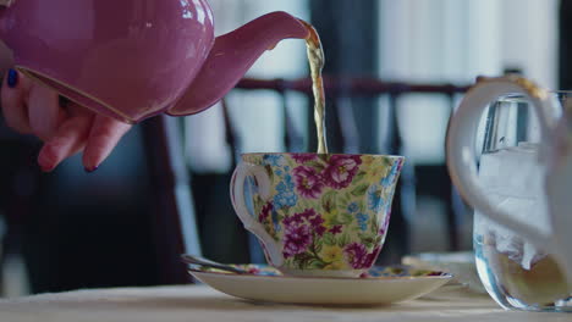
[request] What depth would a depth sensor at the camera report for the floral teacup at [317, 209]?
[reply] In camera coordinates, the floral teacup at [317, 209] has a depth of 714 mm.
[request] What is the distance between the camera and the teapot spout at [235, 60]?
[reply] The camera is separated from the teapot spout at [235, 60] by 759 mm.
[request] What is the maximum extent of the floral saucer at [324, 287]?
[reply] The longest visible dimension of the floral saucer at [324, 287] is 135 mm.
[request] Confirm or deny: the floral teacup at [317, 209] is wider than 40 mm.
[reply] Yes
